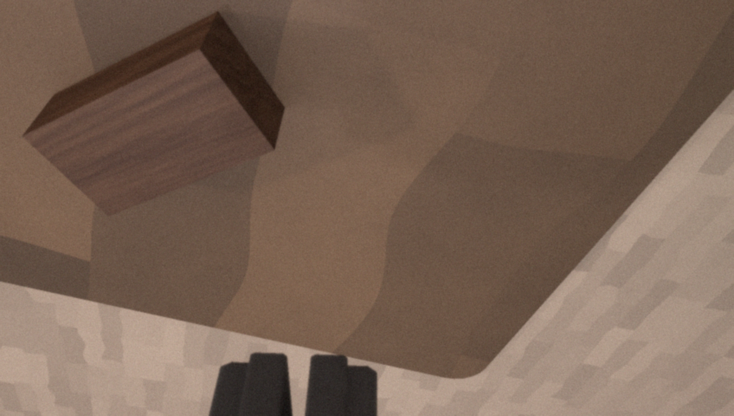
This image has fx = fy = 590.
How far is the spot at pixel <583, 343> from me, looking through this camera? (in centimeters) 24.8 centimeters
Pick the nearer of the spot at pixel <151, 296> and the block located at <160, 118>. The block located at <160, 118>
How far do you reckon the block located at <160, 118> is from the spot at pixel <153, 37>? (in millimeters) 24 millimeters
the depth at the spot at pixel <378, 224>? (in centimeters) 20.2 centimeters
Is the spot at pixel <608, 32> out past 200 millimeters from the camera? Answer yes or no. No
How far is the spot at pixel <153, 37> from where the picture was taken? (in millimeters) 157 millimeters
